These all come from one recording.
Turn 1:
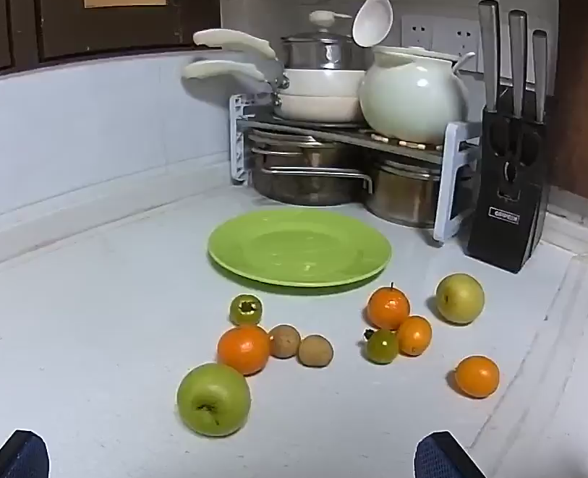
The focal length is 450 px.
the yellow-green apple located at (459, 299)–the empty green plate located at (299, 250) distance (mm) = 218
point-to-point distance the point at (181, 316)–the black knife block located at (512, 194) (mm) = 424
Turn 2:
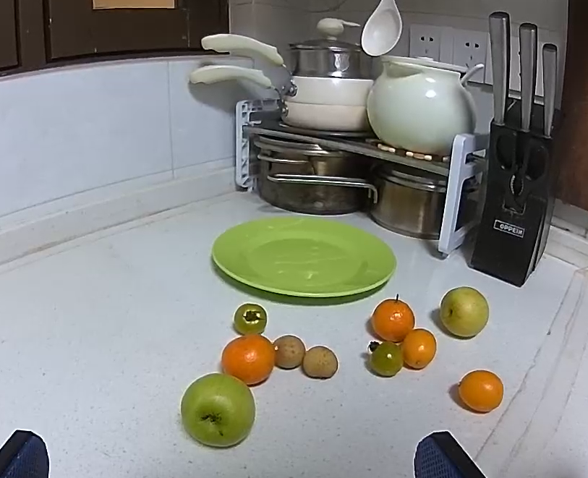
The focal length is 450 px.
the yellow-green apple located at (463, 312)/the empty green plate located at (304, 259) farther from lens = empty green plate
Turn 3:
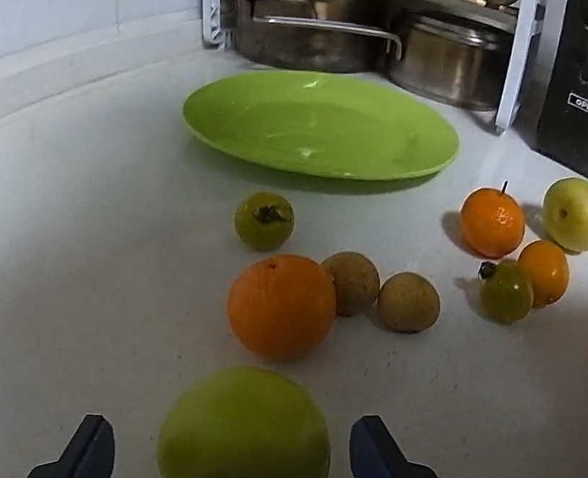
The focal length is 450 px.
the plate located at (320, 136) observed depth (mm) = 342
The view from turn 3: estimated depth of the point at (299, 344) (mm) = 160
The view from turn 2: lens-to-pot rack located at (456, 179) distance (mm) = 531
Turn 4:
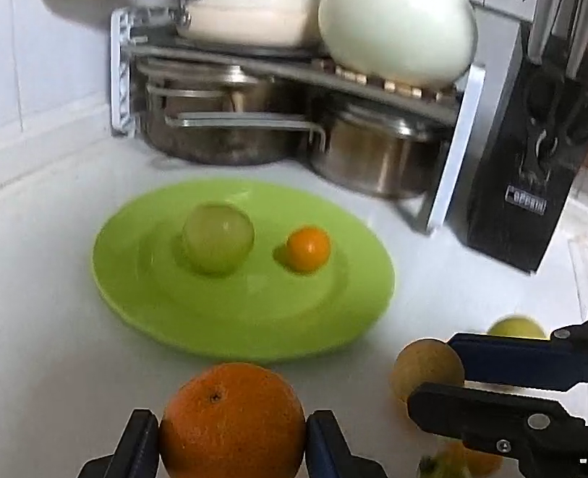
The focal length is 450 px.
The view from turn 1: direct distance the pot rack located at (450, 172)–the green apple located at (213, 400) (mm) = 413
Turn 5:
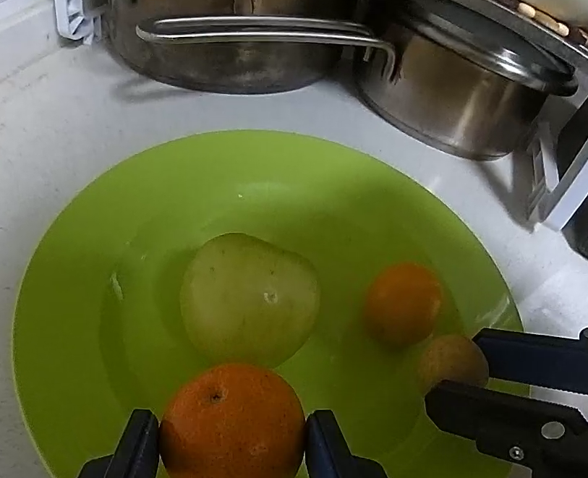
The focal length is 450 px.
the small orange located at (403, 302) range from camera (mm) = 170
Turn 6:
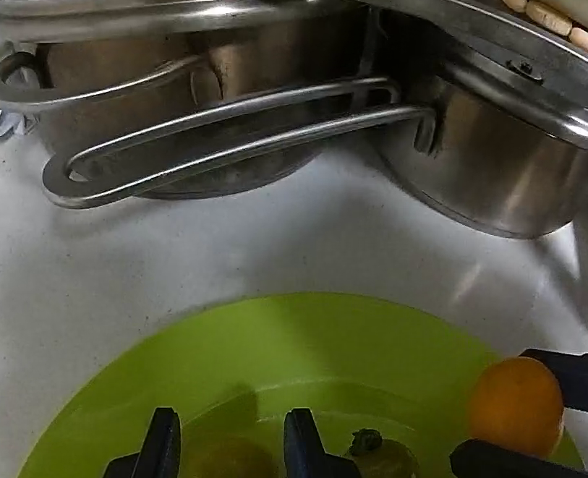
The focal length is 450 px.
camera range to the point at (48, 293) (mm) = 179
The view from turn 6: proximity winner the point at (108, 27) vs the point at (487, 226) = point at (108, 27)
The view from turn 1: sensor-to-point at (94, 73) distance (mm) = 567
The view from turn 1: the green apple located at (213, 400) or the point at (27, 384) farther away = point at (27, 384)
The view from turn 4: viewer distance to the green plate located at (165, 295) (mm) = 283
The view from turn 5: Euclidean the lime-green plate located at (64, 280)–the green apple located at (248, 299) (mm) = 80
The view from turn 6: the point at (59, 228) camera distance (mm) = 204
